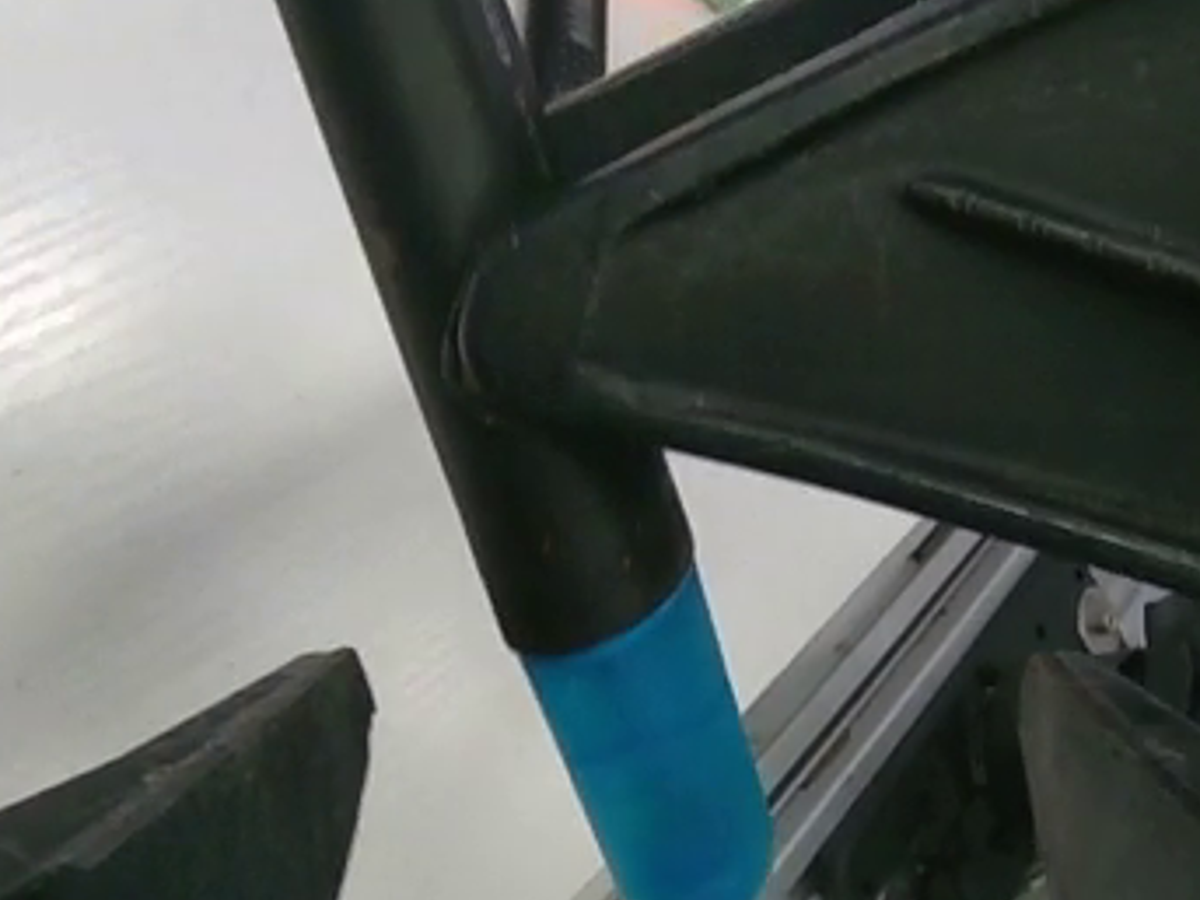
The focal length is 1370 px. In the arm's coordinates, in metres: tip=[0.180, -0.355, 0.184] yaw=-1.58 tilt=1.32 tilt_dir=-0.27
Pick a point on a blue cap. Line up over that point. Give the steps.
Blue cap: at (641, 709)
Going straight down, the gripper lands at: (694, 676)
Error right in the image ≈ -0.027 m
Error up in the image ≈ -0.010 m
Image right, in the arm's axes = (cos(yaw), sin(yaw)) = (cos(-1.58), sin(-1.58)) = (-0.009, -1.000)
Image up, in the arm's axes = (-sin(yaw), cos(yaw)) = (1.000, -0.009)
Move = error right · image right + error up · image up = -0.027 · (-0.009, -1.000) + (-0.010) · (1.000, -0.009) = (-0.010, 0.027) m
Target = tip + move = (0.180, -0.355) + (-0.010, 0.027) = (0.170, -0.328) m
Length of the move = √((-0.010)² + 0.027²) = 0.029 m
Lined up before moving (within 0.02 m)? 0.029 ≥ 0.02, so no
